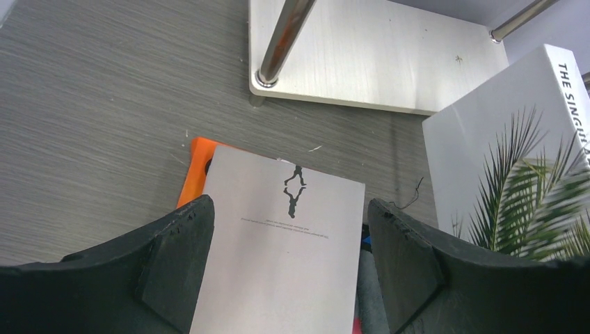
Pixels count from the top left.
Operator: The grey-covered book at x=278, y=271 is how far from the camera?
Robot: 292mm
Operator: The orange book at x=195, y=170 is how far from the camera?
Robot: 363mm
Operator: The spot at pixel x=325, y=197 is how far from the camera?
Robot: 328mm
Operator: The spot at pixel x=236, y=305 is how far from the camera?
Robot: 273mm
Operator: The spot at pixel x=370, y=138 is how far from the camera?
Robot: 502mm
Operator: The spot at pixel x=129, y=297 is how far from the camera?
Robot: 74mm
